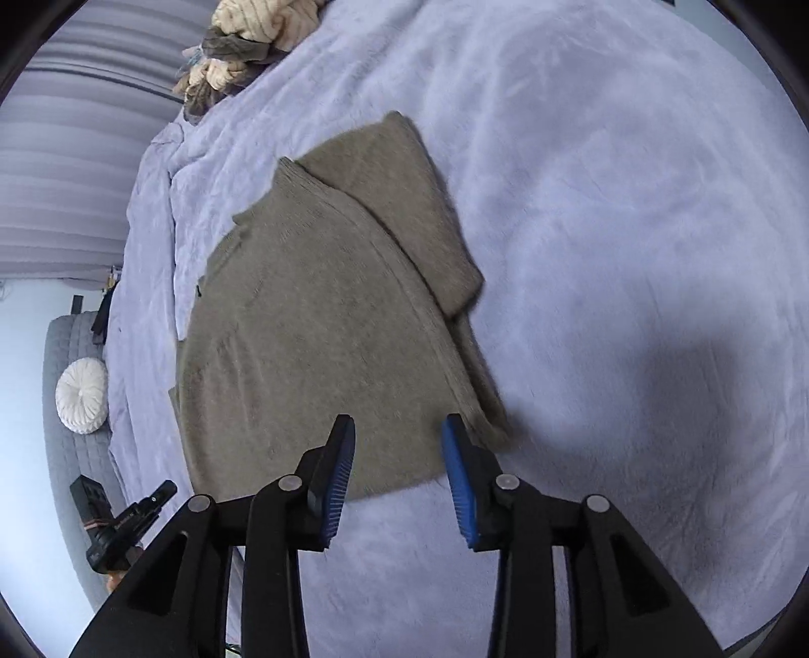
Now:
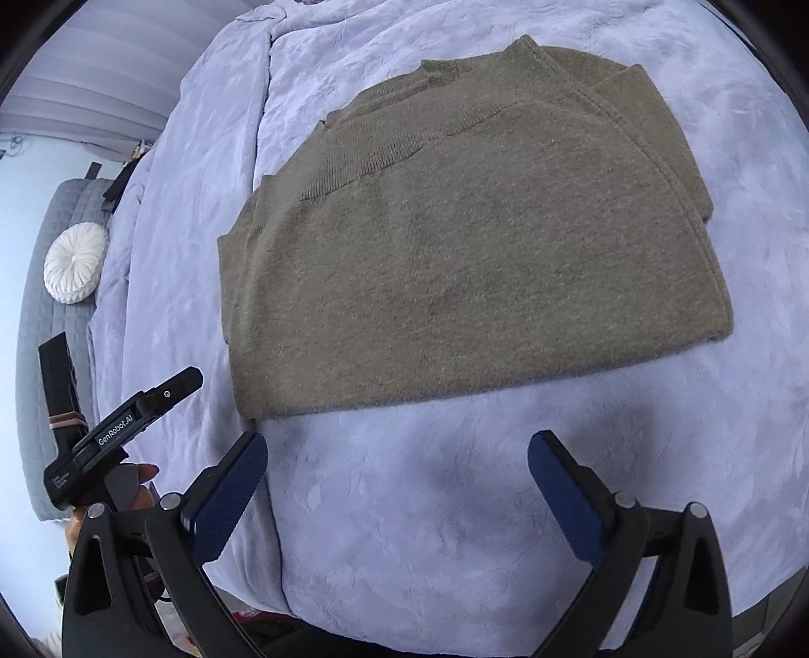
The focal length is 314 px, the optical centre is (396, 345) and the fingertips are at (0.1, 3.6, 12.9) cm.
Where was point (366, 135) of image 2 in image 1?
[213, 309]
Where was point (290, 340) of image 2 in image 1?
[221, 474]
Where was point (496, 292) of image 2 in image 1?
[295, 442]
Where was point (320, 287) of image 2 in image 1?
[221, 438]
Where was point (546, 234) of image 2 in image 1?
[308, 391]
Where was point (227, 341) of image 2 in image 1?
[190, 475]
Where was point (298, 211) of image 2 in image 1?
[198, 380]
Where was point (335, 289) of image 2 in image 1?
[228, 440]
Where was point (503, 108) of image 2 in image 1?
[276, 259]
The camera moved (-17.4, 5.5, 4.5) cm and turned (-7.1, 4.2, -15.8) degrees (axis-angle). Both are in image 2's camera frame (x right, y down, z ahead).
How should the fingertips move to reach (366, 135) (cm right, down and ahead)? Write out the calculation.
Match in image 1: (213, 309)
Lens distortion: too large to triangulate
Estimated depth ≈ 23.5 cm
Right of the camera ≈ -2.7 cm
Down from the camera ≈ -18.8 cm
From the fingertips = (right, down, depth) − fingertips = (-2.7, -18.8, 23.5) − (0.1, 3.6, 12.9) = (-2.8, -22.4, 10.6) cm
Is that point where the fingertips would close? no
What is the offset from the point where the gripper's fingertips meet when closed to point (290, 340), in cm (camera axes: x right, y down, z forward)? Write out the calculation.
Match in image 1: (221, 474)
Lens distortion: too large to triangulate
Estimated depth ≈ 26.7 cm
Right of the camera ≈ -9.4 cm
Down from the camera ≈ -0.5 cm
From the fingertips = (right, down, depth) − fingertips = (-9.4, -0.5, 26.7) − (0.1, 3.6, 12.9) = (-9.5, -4.1, 13.8) cm
Is that point where the fingertips would close? no
